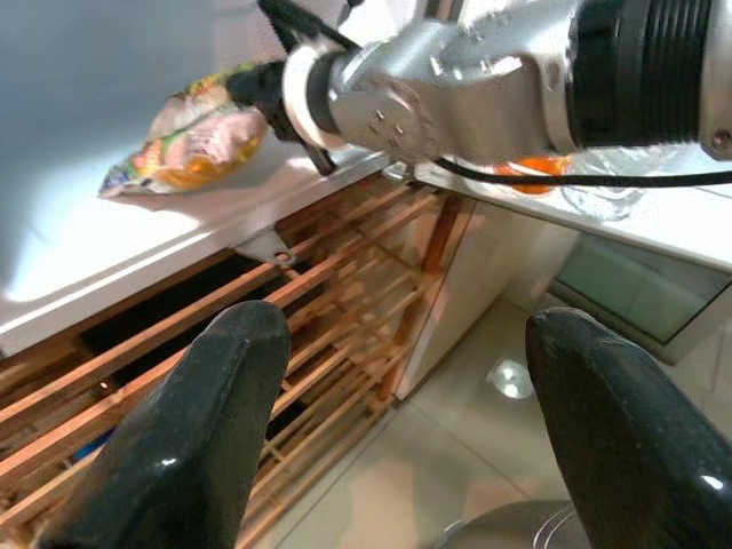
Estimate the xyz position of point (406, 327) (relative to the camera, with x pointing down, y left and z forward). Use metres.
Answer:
(0.086, -0.058, 0.790)

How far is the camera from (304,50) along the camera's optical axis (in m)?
0.256

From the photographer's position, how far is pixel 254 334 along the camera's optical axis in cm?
8.0

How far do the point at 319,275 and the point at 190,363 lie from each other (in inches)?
12.45

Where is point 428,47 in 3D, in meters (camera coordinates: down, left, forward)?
(-0.096, -0.023, 0.195)

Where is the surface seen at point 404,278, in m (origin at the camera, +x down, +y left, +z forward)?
(0.003, -0.046, 0.678)

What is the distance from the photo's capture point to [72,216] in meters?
0.317

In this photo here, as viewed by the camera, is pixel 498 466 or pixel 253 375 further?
pixel 498 466

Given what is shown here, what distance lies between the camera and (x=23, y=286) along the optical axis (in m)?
0.269

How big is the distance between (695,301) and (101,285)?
1.296 metres

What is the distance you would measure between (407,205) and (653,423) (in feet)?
1.408

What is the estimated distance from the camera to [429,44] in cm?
19.5

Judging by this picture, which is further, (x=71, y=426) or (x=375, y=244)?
(x=375, y=244)

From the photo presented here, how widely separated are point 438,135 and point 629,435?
16.8cm

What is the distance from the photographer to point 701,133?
0.505ft

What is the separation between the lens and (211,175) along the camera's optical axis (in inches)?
12.34

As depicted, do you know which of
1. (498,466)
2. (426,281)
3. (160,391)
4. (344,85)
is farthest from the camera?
(498,466)

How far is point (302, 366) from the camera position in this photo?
552 mm

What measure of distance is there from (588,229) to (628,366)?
14.67 inches

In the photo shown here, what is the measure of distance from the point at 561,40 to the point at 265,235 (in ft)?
0.937

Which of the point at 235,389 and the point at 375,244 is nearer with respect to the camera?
the point at 235,389

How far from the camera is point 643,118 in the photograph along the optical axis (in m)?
0.157

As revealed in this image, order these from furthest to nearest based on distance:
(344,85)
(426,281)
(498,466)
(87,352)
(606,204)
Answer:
(498,466), (426,281), (606,204), (87,352), (344,85)
